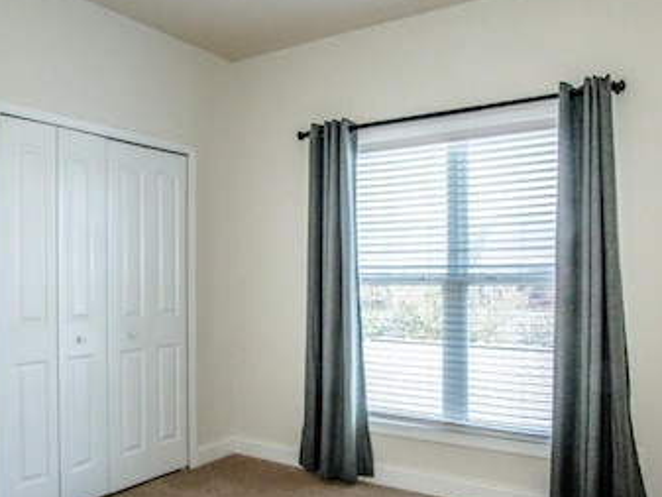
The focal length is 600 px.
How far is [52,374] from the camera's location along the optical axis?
321cm

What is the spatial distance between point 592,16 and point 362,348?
2185 mm

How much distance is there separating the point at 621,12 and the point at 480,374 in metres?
1.98

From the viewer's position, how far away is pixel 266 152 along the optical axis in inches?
164

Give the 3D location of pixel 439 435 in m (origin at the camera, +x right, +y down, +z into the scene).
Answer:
(0.62, 1.07, 3.36)

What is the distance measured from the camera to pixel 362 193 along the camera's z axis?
148 inches

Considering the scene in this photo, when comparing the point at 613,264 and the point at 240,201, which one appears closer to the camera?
the point at 613,264

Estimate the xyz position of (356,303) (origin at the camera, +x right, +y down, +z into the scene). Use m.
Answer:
(0.16, 0.34, 3.58)

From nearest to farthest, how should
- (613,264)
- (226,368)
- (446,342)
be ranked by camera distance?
1. (613,264)
2. (446,342)
3. (226,368)

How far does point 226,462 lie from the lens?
13.3ft

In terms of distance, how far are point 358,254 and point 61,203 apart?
5.55ft

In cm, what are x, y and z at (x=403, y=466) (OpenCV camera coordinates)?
(44, 130, 348)

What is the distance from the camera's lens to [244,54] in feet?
13.9

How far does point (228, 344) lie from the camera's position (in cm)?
427

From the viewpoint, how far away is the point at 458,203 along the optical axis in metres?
3.39

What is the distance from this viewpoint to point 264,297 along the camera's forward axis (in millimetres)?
4116

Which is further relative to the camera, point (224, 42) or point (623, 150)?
point (224, 42)

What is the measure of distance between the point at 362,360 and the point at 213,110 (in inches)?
80.2

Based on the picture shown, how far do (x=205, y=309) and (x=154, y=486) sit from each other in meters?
1.17

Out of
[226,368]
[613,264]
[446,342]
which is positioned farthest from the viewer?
[226,368]

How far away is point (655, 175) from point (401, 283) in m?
1.48

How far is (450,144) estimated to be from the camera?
136 inches

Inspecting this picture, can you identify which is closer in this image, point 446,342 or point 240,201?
point 446,342
